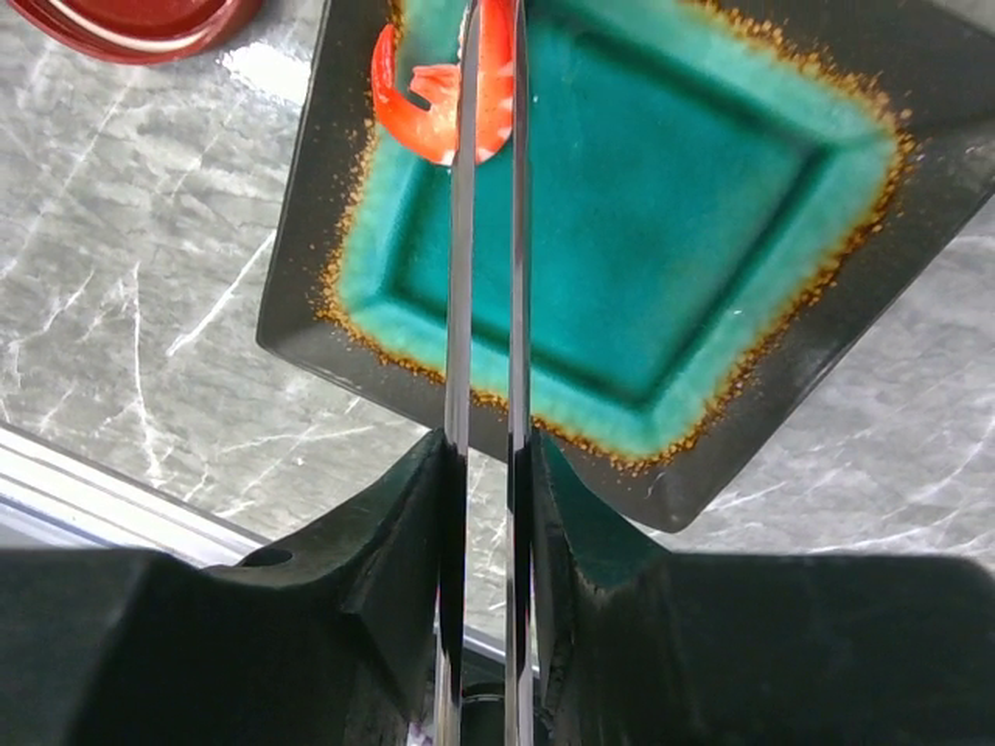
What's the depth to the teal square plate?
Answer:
Depth: 20.9 cm.
